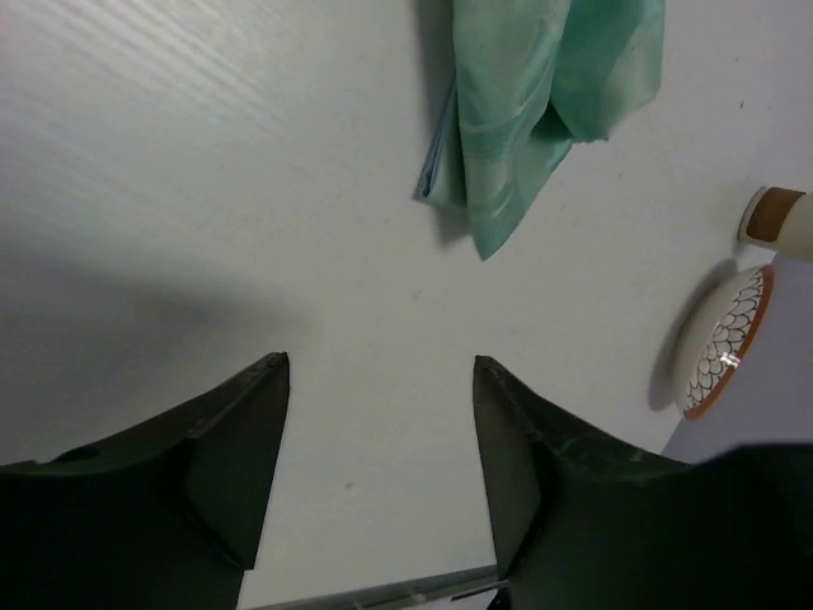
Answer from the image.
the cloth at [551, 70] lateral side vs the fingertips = right
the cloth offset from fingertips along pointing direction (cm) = 12.8
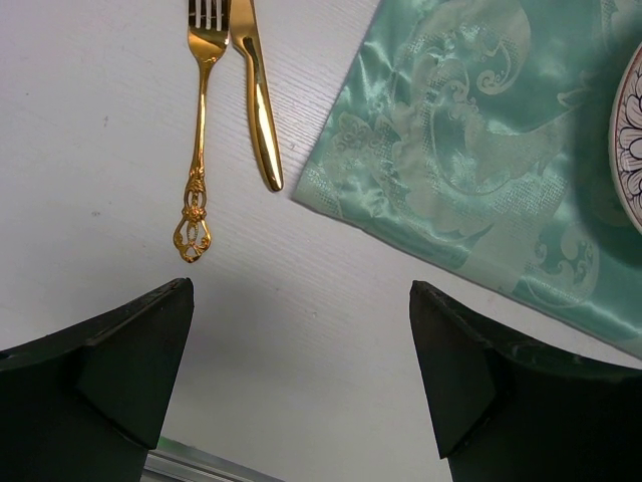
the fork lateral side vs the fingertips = left
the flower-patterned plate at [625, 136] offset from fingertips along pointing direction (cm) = 16.5
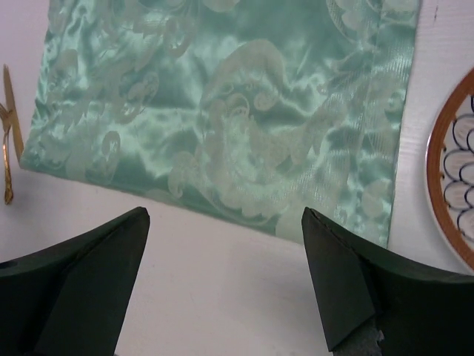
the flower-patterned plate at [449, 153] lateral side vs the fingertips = right
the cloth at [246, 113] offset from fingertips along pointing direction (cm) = 17.0
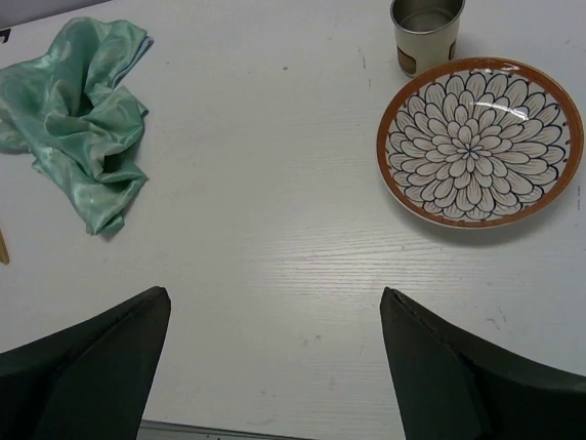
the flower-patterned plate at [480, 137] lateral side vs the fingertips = right
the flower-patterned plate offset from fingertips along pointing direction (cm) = 30.7
